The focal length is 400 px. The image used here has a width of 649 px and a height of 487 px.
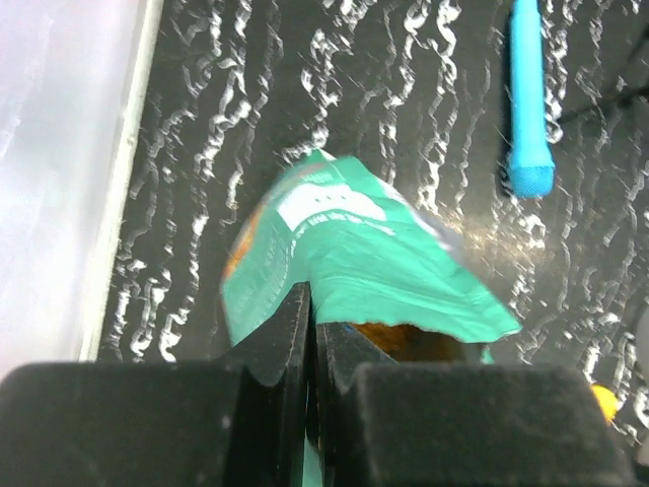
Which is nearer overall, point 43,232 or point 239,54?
point 43,232

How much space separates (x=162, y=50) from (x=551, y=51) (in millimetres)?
500

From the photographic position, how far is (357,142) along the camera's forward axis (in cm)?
50.9

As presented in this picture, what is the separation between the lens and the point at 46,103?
441mm

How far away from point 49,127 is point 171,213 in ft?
0.548

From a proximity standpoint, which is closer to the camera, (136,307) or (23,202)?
(23,202)

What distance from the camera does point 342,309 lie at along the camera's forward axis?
112 millimetres

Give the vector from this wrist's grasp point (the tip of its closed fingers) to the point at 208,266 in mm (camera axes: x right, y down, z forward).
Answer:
(-143, 8, 379)

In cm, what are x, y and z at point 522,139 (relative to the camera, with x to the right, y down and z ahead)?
(23.9, -12.5, 45.7)

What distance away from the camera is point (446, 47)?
49.7 cm

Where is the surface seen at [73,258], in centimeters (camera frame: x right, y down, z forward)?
(-32.6, 1.5, 52.7)

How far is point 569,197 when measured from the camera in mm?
486

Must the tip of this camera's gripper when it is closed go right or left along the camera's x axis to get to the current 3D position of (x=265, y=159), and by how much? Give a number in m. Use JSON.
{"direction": "left", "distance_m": 0.066}

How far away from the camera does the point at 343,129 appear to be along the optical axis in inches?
20.08

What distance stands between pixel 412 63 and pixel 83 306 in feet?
1.785

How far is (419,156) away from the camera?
0.502 metres

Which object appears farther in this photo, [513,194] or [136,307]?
[136,307]

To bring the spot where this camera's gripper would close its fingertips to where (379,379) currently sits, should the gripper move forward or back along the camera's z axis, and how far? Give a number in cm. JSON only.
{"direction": "back", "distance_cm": 11.7}

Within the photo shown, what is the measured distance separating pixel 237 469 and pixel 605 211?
58.0 cm

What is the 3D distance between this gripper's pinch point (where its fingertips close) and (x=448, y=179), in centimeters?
40.1

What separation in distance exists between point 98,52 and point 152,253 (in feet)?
0.869

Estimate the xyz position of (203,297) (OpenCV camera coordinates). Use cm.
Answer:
(-15.2, 6.8, 53.0)

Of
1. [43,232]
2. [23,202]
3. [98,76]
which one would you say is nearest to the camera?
[23,202]

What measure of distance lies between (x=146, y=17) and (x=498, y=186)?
51.7 cm

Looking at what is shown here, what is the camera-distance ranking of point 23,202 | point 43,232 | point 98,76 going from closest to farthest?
1. point 23,202
2. point 43,232
3. point 98,76

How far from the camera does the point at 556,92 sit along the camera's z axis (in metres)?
0.485

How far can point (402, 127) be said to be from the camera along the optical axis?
0.503 meters
